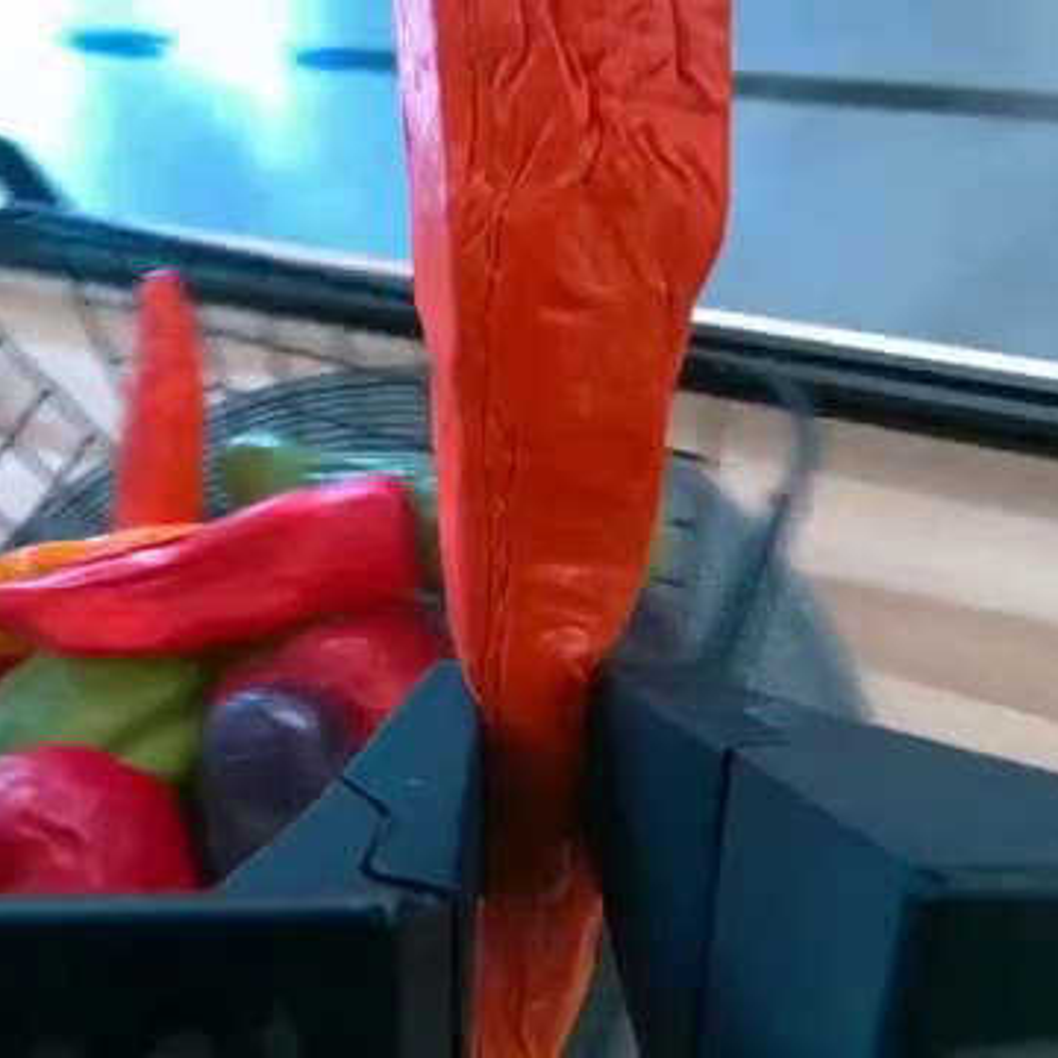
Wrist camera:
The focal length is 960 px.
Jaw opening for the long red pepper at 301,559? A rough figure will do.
31 mm

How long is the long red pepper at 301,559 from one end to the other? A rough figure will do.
111 mm

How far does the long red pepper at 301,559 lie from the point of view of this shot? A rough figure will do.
251 mm

